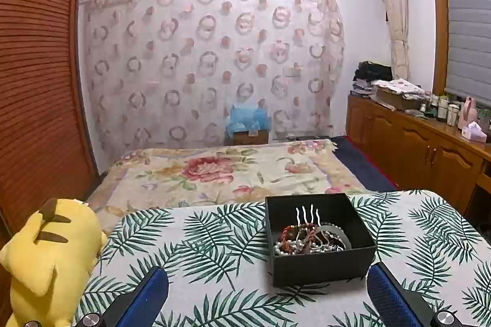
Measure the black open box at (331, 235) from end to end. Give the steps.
Real size ≈ 14.6 cm
Edge pixels: (268, 243), (369, 231)
Size in pixels = √((369 - 268)² + (243 - 231)²) = 102 px
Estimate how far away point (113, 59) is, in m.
1.564
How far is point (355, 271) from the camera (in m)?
0.298
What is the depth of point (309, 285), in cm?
30.0
